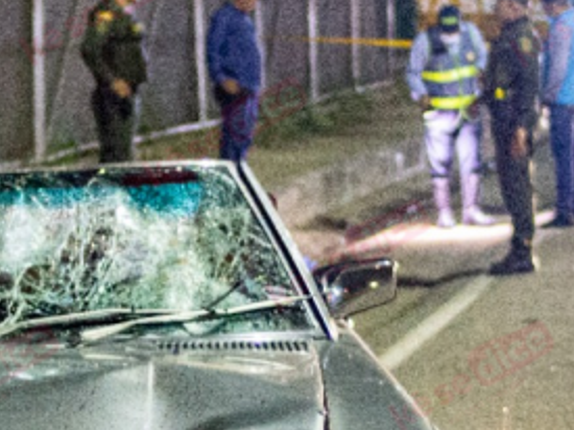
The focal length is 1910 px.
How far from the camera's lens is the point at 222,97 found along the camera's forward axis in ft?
50.8

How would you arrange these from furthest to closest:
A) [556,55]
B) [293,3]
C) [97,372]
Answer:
[293,3], [556,55], [97,372]

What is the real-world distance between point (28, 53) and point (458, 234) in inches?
157

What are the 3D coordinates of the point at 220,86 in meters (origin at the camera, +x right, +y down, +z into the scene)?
(-0.54, -1.03, 15.38)

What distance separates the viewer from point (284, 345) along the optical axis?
4.53 metres

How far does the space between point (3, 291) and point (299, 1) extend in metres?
20.2

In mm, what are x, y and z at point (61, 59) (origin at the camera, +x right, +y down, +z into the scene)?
(-1973, -1361, 16745)

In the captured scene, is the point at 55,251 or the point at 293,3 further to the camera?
the point at 293,3

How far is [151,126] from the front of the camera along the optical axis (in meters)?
19.2

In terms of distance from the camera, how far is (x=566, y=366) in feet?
30.0

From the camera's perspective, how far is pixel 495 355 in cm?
944

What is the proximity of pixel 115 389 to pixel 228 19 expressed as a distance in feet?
37.2

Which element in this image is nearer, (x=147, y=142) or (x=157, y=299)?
(x=157, y=299)

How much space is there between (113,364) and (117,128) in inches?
394

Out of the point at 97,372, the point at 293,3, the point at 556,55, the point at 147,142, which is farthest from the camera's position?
the point at 293,3

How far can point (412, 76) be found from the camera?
50.7ft

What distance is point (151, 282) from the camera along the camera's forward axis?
485cm

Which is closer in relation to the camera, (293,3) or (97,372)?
(97,372)

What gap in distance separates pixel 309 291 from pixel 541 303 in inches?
255

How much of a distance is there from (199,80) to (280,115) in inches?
106

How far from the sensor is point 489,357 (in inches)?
369

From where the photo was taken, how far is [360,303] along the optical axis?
16.5 ft

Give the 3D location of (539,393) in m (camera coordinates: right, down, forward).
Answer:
(1.12, 0.79, 8.51)
